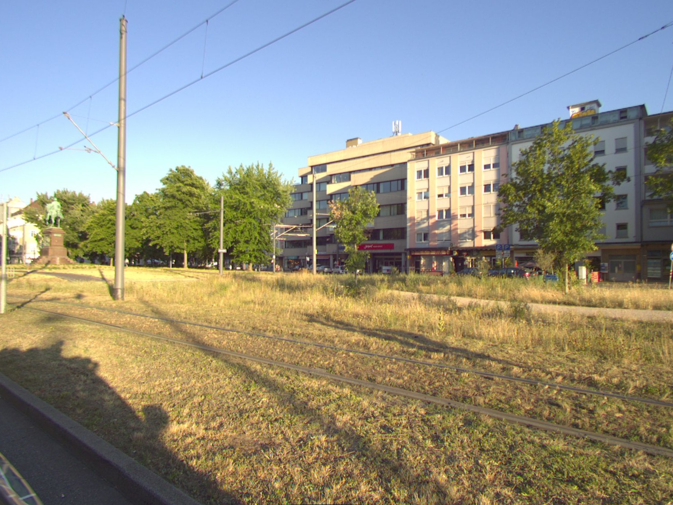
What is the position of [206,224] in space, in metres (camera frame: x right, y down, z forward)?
(-21.32, -4.44, 68.24)

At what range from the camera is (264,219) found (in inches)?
2404

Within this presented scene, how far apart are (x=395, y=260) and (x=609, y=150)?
37.7m

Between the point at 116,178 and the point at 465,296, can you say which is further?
the point at 465,296

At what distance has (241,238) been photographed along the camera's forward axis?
60608 mm

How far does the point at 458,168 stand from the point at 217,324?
5196cm

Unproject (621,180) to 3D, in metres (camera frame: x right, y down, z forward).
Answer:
(30.10, -7.39, 45.16)

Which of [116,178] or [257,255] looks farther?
[257,255]

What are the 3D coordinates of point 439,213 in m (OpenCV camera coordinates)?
(14.36, -5.19, 58.75)

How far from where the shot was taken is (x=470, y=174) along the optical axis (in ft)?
182

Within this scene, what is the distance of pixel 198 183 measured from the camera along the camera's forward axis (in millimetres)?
66944

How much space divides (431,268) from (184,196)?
38.2 m

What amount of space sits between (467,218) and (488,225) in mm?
2880

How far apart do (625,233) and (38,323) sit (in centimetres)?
5144

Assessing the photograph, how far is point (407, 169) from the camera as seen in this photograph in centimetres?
6163

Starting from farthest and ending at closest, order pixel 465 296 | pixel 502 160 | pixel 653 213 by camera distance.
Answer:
pixel 502 160, pixel 653 213, pixel 465 296

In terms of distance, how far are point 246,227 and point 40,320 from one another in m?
49.2

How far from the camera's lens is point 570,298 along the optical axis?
1607cm

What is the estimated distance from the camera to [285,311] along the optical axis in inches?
536

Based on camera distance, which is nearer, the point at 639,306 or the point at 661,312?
the point at 661,312

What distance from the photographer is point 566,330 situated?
361 inches

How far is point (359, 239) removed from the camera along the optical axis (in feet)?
58.0

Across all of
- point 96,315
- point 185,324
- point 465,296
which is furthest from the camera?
point 465,296
